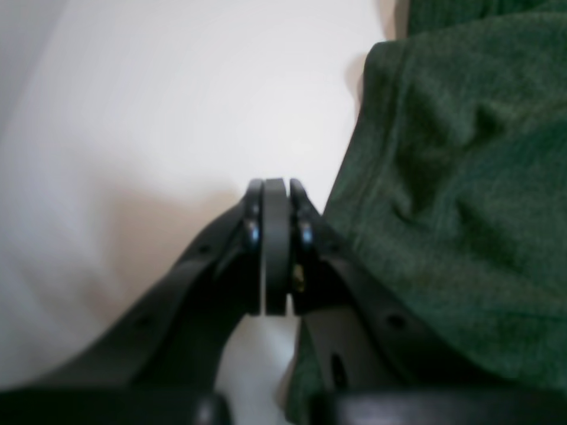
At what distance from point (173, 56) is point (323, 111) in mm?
115

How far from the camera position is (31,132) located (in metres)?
0.251

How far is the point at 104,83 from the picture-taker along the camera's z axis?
23.4 centimetres

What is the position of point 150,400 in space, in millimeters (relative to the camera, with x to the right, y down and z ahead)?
(-17, 23, 39)

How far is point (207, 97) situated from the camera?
211 millimetres

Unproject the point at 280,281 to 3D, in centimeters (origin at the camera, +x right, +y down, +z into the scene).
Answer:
(-0.1, 2.2, 10.1)

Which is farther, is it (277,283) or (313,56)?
(313,56)

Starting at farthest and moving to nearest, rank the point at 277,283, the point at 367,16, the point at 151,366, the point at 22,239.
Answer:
the point at 22,239, the point at 367,16, the point at 277,283, the point at 151,366

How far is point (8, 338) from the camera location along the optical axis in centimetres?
24.7

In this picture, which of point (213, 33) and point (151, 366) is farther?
point (213, 33)

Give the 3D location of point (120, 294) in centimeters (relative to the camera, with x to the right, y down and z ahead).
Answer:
(-11.4, 5.8, 22.0)

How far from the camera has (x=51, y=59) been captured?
248mm

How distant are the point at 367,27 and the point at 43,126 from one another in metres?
0.249

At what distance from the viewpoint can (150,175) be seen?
22.0 centimetres

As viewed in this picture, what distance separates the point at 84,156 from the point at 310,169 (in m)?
0.172

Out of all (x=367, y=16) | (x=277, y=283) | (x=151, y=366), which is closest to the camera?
(x=151, y=366)

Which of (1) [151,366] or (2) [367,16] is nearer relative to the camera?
(1) [151,366]

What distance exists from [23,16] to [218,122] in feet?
0.690

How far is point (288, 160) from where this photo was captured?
19.2cm

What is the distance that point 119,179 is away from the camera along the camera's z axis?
0.743 ft

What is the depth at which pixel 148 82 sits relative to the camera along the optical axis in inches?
8.82

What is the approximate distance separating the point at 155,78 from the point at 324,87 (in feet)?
0.395

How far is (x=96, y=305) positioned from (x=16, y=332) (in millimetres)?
86
